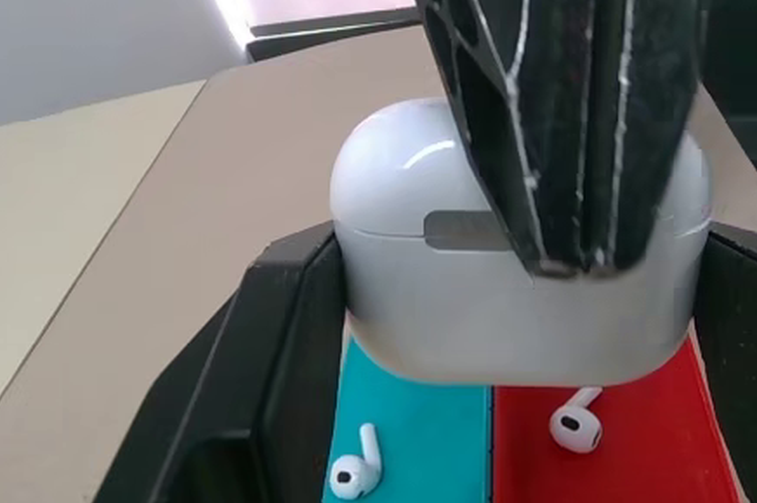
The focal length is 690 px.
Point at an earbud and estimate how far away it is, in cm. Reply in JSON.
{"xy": [356, 474], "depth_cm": 24.5}
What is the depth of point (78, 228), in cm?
49.1
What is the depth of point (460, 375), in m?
0.100
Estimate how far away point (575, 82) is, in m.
0.063
